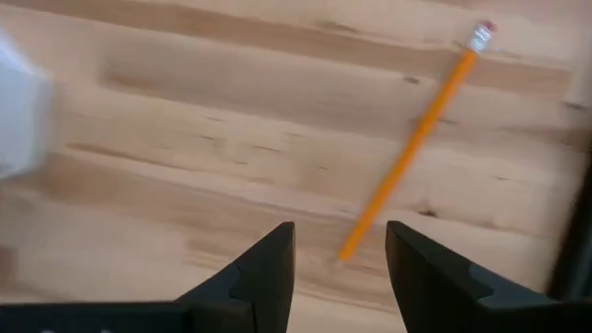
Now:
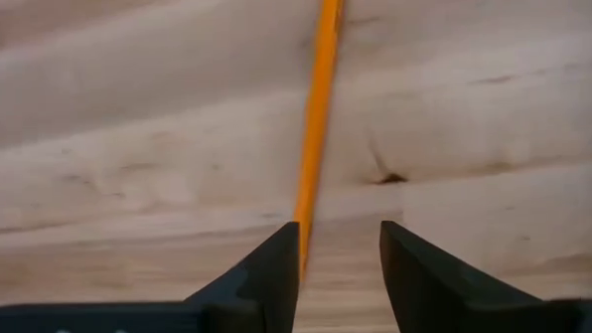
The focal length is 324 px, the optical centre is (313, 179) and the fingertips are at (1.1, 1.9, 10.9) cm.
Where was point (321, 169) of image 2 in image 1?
[390, 193]
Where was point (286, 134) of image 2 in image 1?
[377, 165]
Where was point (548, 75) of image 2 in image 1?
[525, 185]
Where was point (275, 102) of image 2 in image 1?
[377, 143]
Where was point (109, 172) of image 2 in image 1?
[242, 145]
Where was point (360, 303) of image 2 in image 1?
[376, 286]
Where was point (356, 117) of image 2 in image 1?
[423, 171]
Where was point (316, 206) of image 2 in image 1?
[376, 214]
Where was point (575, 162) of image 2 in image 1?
[524, 235]
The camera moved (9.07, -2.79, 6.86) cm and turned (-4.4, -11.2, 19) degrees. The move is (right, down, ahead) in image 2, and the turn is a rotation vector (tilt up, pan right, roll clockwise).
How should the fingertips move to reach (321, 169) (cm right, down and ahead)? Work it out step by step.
Match in image 1: (390, 193)
Lens distortion: small
Without the rotation = (390, 193) rotated by (4.4, 11.2, -19) degrees = (456, 130)
Disparity in x = 456 - 321 = 135 px
Pixels from centre = 456 - 313 = 143 px
Depth = (focal length * move right - pixels from centre * move ahead) / disparity = (324 * 9.07 - 143 * 6.86) / 135 = (2938.68 - 980.98) / 135 = 1957.7 / 135 = 14.5 cm
Right of the camera = (x - centre x) * depth / focal length = (321 - 313) * 14.5 / 324 = 0.4 cm
Down from the camera = (y - centre y) * depth / focal length = (169 - 179) * 14.5 / 324 = -0.4 cm
Offset = (right, down, depth) - fingertips = (0.4, -0.4, 14.5) - (1.1, 1.9, 10.9) = (-0.7, -2.3, 3.6) cm
Is that point where the fingertips would close? no
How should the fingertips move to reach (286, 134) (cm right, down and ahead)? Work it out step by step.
Match in image 1: (377, 165)
Lens distortion: small
Without the rotation = (377, 165) rotated by (4.4, 11.2, -19) degrees = (433, 106)
Disparity in x = 433 - 286 = 147 px
Pixels from centre = 433 - 313 = 120 px
Depth = (focal length * move right - pixels from centre * move ahead) / disparity = (324 * 9.07 - 120 * 6.86) / 147 = (2938.68 - 823.2) / 147 = 2115.48 / 147 = 14.4 cm
Right of the camera = (x - centre x) * depth / focal length = (286 - 313) * 14.4 / 324 = -1.2 cm
Down from the camera = (y - centre y) * depth / focal length = (134 - 179) * 14.4 / 324 = -2.0 cm
Offset = (right, down, depth) - fingertips = (-1.2, -2.0, 14.4) - (1.1, 1.9, 10.9) = (-2.3, -3.9, 3.5) cm
Is that point where the fingertips would close? no
